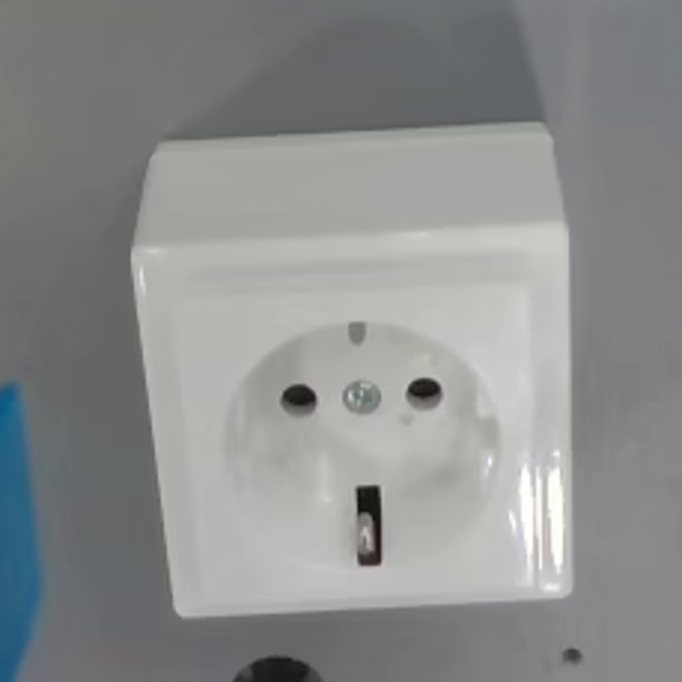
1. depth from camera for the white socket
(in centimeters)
25.1
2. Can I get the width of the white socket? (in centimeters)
6.0
